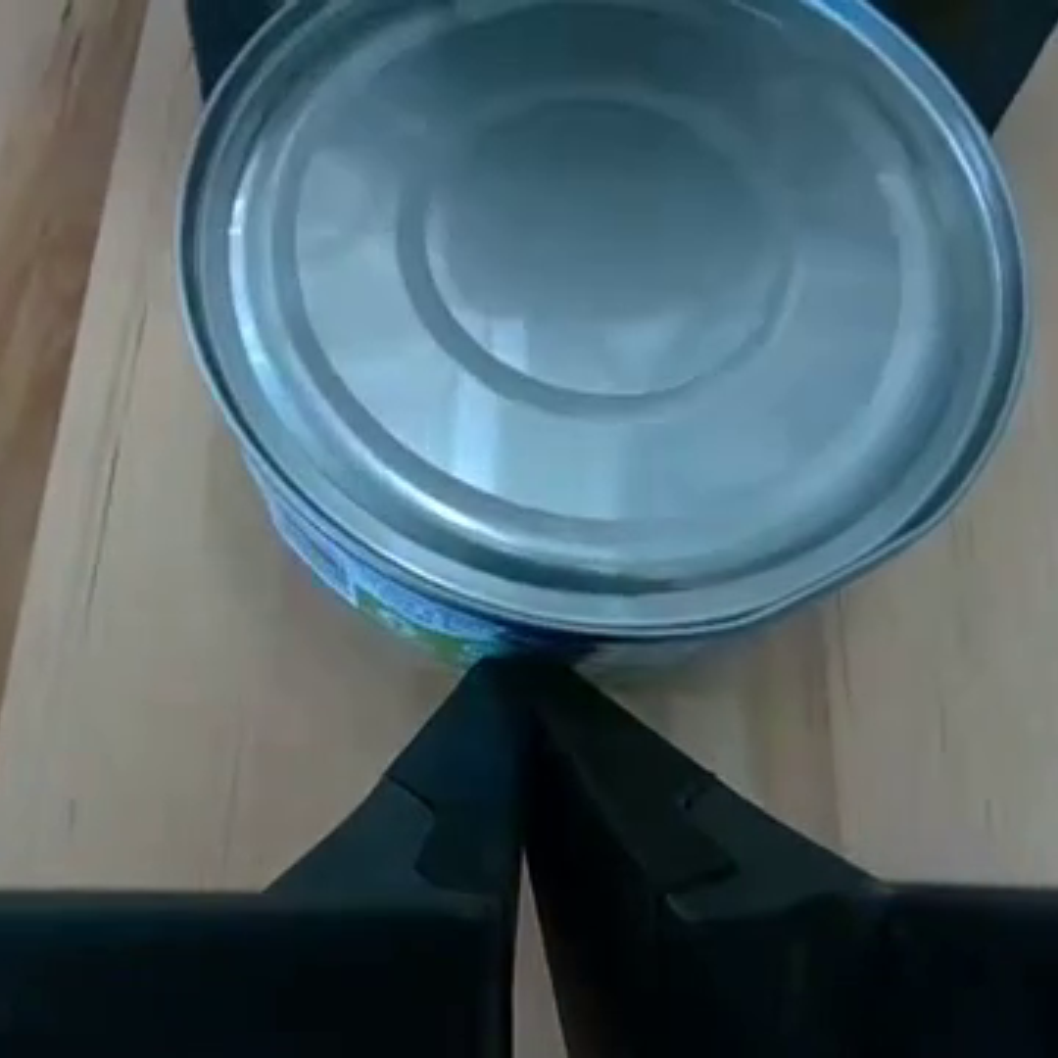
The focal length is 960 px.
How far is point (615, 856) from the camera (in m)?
0.068
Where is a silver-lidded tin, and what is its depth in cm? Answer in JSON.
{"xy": [606, 298], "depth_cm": 9.3}
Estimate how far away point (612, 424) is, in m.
0.089
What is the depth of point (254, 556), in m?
0.122
